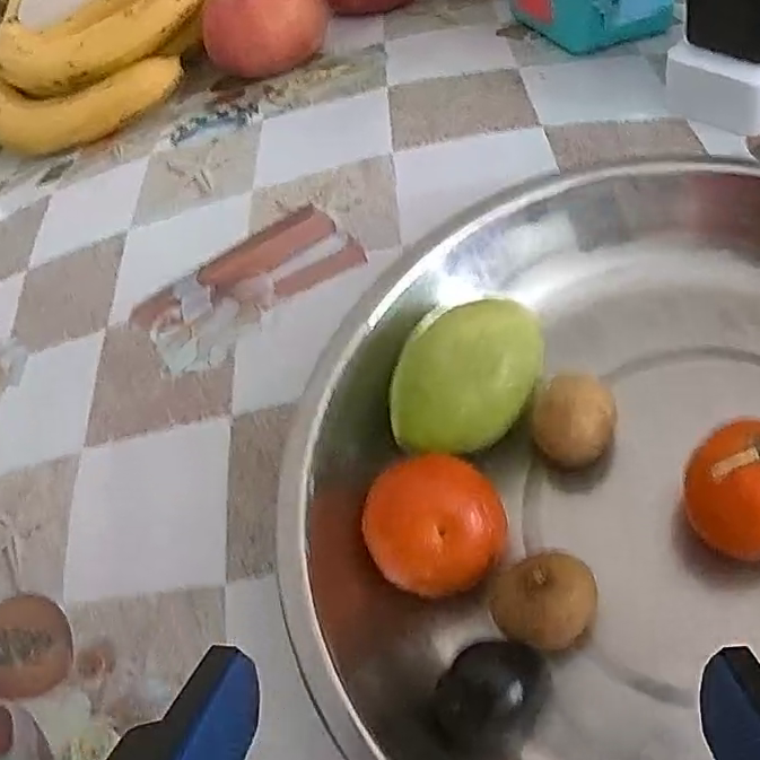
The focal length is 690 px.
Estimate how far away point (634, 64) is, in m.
0.297
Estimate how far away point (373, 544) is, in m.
0.173
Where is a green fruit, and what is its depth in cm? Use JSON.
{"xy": [468, 367], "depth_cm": 18.4}
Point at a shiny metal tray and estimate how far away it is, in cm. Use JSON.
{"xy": [718, 290], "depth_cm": 22.0}
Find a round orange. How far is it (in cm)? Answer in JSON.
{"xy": [750, 474], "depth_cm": 15.8}
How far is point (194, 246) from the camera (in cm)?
27.4
